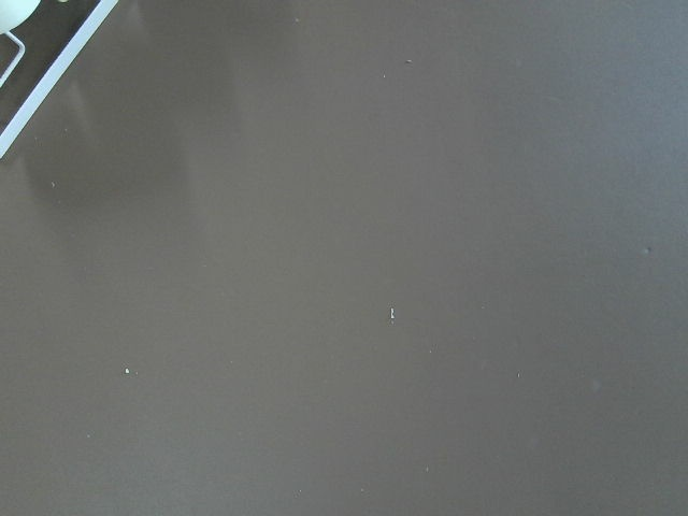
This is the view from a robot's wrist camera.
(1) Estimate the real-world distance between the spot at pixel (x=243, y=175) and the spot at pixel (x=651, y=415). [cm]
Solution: 36.6
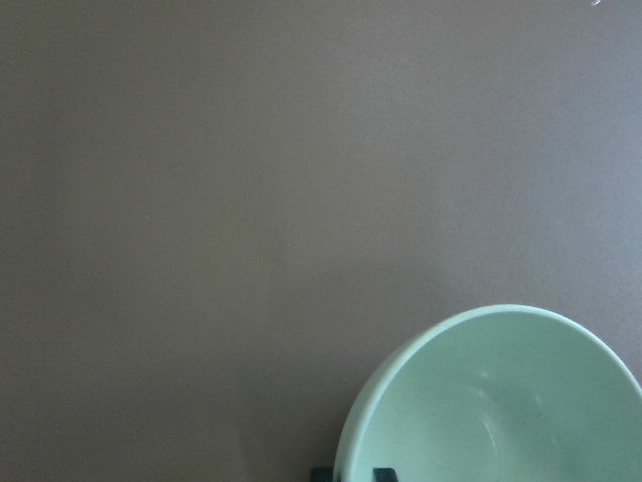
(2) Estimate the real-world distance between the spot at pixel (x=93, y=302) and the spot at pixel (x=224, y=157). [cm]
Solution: 9.2
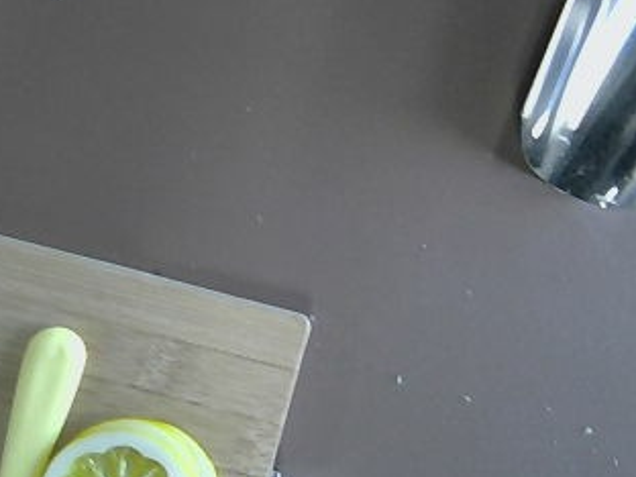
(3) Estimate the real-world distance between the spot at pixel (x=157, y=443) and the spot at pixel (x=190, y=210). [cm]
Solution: 9.1
